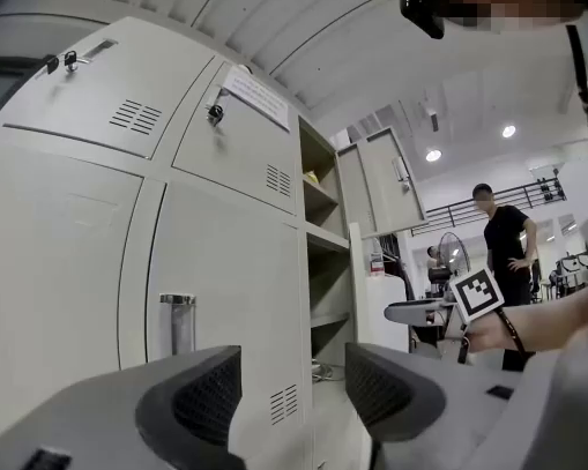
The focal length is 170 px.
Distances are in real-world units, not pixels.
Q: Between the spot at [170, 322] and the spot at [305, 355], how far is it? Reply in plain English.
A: Straight-line distance, the spot at [305, 355] to the spot at [170, 322]: 25.7 centimetres.
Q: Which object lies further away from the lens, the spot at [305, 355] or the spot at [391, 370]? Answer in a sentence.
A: Of the spot at [305, 355] and the spot at [391, 370], the more remote from the camera is the spot at [305, 355].
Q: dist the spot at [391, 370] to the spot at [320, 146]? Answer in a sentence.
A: The distance from the spot at [391, 370] to the spot at [320, 146] is 77.8 centimetres.
